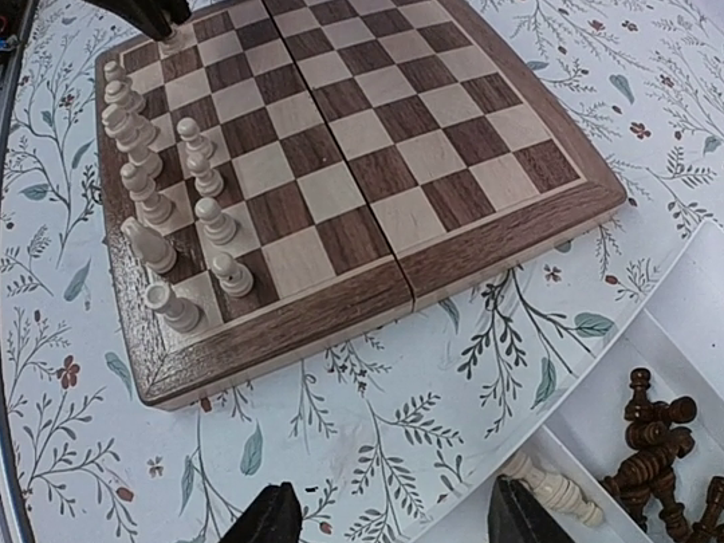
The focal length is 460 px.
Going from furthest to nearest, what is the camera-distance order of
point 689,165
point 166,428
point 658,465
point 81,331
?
1. point 689,165
2. point 81,331
3. point 166,428
4. point 658,465

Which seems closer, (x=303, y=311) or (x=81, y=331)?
(x=303, y=311)

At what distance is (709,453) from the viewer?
18.9 centimetres

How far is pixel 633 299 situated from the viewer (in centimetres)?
23.1

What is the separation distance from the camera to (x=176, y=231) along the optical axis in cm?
23.3

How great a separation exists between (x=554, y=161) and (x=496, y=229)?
0.061 meters

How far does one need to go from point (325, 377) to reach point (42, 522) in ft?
0.639

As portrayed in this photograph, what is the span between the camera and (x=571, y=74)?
0.302m

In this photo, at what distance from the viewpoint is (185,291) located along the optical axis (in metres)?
0.219

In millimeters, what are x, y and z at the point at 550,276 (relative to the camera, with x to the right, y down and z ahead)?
(104, 3, 239)

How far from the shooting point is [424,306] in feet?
0.759

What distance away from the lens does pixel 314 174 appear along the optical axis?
9.49 inches

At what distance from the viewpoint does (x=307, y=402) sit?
0.220 meters

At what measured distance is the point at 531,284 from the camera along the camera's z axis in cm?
23.8

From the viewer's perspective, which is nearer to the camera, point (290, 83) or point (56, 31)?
point (290, 83)

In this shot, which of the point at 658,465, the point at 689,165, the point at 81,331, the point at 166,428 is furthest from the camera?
the point at 689,165

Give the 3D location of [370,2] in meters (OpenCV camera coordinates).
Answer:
(0.005, -0.203, 0.304)

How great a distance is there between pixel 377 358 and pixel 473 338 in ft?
0.166

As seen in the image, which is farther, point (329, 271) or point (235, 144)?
point (235, 144)

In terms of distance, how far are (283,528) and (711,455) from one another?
240 mm

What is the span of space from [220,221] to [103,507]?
0.169m

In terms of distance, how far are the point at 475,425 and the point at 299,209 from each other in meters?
0.140

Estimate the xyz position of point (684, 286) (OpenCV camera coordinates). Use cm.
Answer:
(19.4, 0.9, 22.9)
